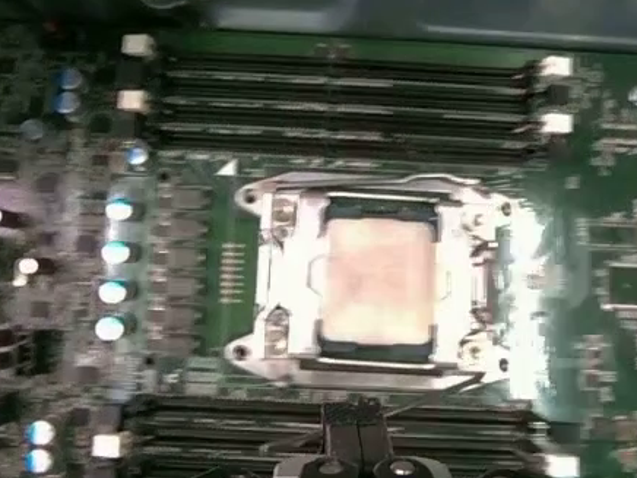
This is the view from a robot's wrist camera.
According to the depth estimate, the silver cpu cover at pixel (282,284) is 20.5 cm from the camera.
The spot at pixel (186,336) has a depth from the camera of 20.4 cm.
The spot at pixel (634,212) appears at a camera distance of 21.4 cm.
